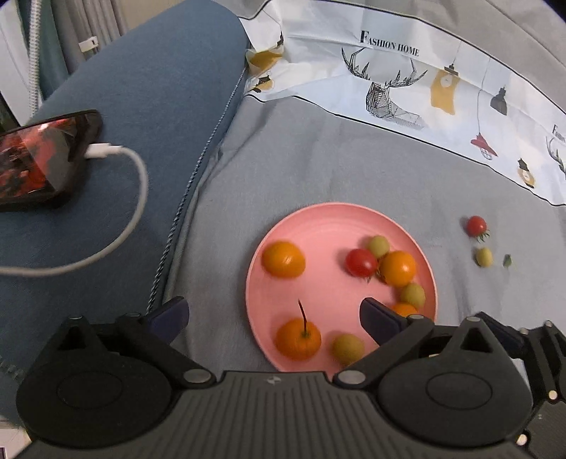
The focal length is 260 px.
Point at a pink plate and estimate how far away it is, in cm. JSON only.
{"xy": [327, 230], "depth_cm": 28.2}
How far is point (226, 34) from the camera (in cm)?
30.1
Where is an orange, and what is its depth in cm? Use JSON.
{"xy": [282, 257], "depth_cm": 24.2}
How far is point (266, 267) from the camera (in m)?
0.246
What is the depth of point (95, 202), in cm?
13.9
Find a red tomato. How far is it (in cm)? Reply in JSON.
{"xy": [360, 260], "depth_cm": 25.2}
